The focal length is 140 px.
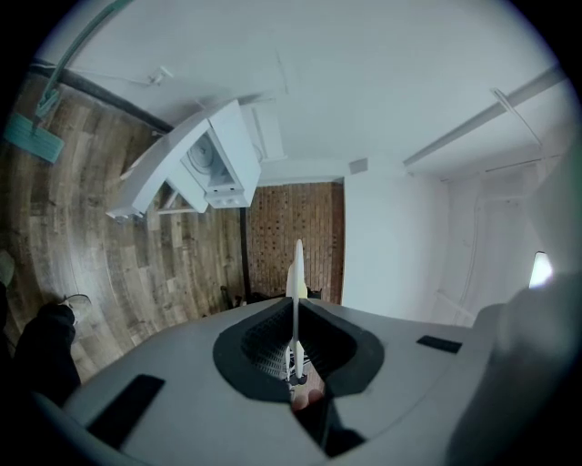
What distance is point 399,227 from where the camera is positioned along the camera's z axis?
1.474 metres

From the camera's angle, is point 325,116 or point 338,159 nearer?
point 325,116

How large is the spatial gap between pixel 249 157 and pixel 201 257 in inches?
40.81

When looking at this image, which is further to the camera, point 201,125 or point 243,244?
point 243,244

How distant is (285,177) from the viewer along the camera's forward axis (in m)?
1.615

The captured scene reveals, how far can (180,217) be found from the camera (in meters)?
0.930

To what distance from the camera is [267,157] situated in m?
0.806

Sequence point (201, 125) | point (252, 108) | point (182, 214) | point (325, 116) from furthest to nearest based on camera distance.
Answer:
point (182, 214)
point (325, 116)
point (252, 108)
point (201, 125)

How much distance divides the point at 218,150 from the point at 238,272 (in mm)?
1725

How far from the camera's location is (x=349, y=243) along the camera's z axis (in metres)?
1.588

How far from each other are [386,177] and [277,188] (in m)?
1.421

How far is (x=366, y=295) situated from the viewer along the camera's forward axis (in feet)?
5.256

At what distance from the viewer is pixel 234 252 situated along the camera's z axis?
1.744 meters

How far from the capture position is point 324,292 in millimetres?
1811

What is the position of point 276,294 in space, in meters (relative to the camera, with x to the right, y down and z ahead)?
(-0.215, 0.925, 1.924)

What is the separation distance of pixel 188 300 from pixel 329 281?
65.02 inches

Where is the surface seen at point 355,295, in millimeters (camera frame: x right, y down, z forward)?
(839, 834, 1620)
